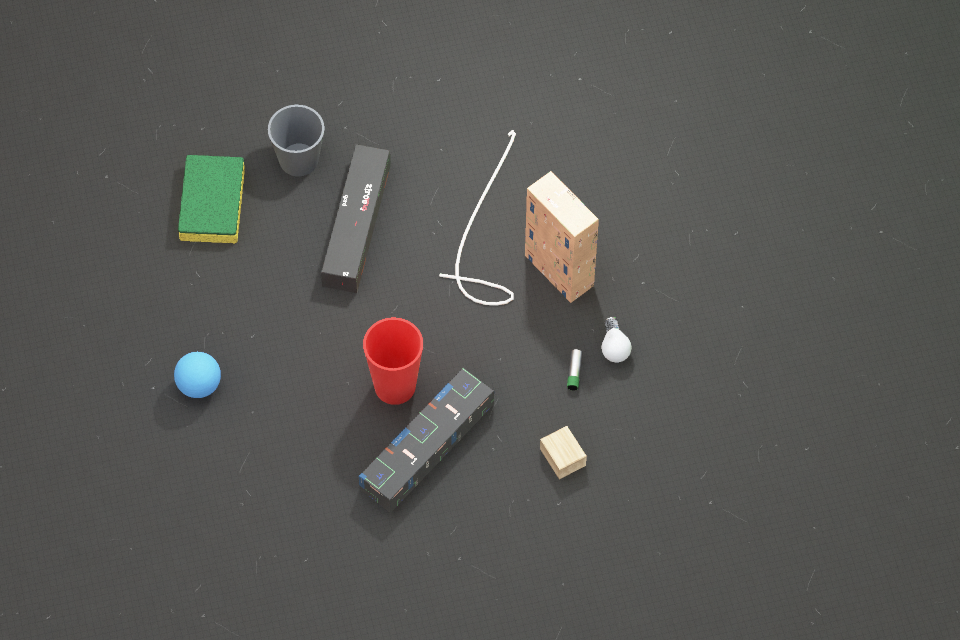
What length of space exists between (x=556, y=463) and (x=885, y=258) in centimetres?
51.5

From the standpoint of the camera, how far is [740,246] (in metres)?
3.984

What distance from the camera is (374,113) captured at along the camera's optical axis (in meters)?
4.076

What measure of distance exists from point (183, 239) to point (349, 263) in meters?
0.220

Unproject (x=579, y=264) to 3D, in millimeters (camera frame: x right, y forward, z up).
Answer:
(122, 3872, 68)

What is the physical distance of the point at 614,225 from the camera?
3998 millimetres

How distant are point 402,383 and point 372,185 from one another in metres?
0.298

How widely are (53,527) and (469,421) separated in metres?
0.516

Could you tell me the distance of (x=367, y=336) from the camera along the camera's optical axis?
379.6 centimetres

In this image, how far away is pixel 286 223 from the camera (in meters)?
3.997

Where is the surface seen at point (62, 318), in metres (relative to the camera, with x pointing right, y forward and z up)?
(-0.519, 3.931, 0.002)

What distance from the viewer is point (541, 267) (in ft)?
12.968

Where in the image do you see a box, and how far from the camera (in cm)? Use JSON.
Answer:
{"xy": [561, 236], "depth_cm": 383.3}

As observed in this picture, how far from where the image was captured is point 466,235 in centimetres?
398.7

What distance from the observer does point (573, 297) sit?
3.936m
